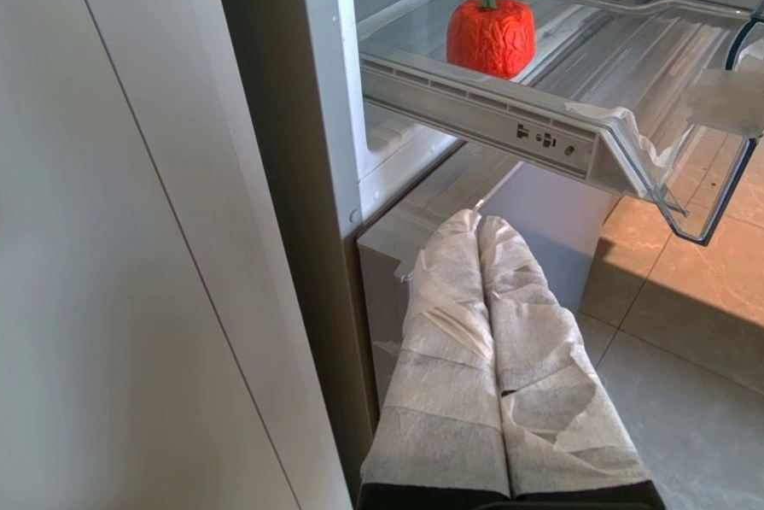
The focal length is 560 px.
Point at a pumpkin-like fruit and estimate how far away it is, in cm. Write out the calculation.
Location: (490, 30)
Opposite edges: (450, 19), (534, 43)
Size in the image = √((534 − 450)² + (43 − 19)²) = 87 px
True size ≈ 7.4 cm
Depth = focal length × true size / size in the image = 560 × 7.4 / 87 = 47.6 cm
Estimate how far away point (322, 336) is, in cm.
53.9
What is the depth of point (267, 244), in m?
0.396
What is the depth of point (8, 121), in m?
0.229
